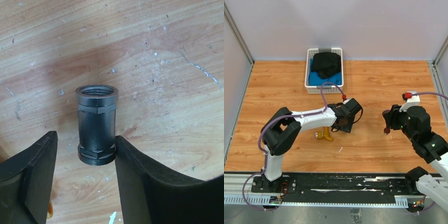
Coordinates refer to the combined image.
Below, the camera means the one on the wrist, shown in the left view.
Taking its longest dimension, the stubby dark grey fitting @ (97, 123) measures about 5.1 cm.
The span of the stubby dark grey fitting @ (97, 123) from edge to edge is 2.2 cm.
